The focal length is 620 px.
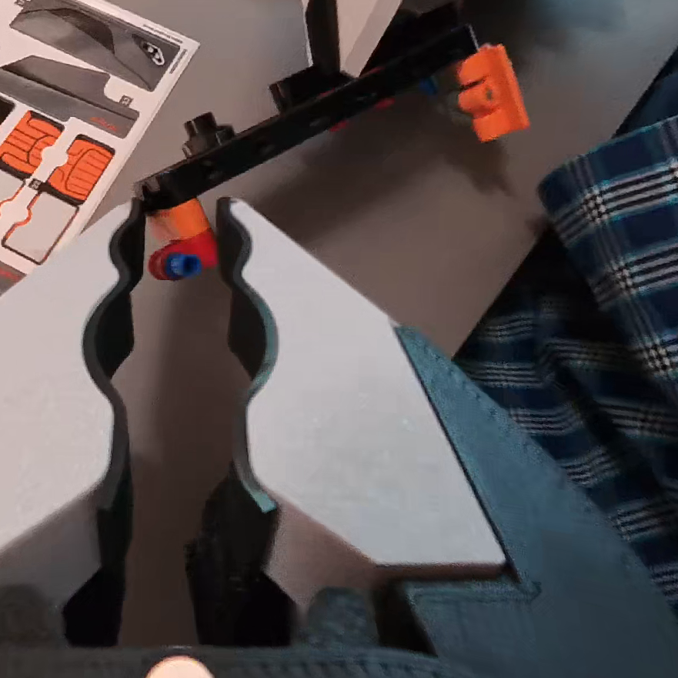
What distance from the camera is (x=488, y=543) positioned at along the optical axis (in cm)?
7.3

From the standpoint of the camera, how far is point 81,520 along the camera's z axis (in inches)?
2.60

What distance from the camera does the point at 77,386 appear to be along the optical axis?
7.8 cm

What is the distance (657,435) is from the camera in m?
0.199

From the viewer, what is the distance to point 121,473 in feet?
0.238

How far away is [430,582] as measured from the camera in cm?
6.9

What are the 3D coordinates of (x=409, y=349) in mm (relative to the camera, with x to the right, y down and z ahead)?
(8, 1, 96)

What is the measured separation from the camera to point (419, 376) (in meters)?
0.092

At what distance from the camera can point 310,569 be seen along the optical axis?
0.073m

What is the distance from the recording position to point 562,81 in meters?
0.256
